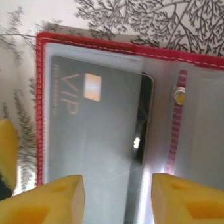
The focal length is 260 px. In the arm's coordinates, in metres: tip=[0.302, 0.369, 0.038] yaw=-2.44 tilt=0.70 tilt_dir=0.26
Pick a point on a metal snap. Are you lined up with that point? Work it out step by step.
Metal snap: at (178, 98)
Spot straight below the gripper: (144, 166)
Gap right in the image ~ 0.013 m
Gap up in the image ~ 0.029 m
Image right, in the arm's axes = (cos(yaw), sin(yaw)) = (cos(-2.44), sin(-2.44)) = (-0.764, -0.645)
Image up, in the arm's axes = (-sin(yaw), cos(yaw)) = (0.645, -0.764)
Move = gap right * image right + gap up * image up = 0.013 * (-0.764, -0.645) + 0.029 * (0.645, -0.764) = (0.009, -0.031) m
New position = tip + move = (0.302, 0.369) + (0.009, -0.031) = (0.311, 0.338) m
Length of the move = sqrt(0.009**2 + (-0.031)**2) = 0.032 m
Lined up (within 0.02 m)? 0.032 >= 0.02, so no
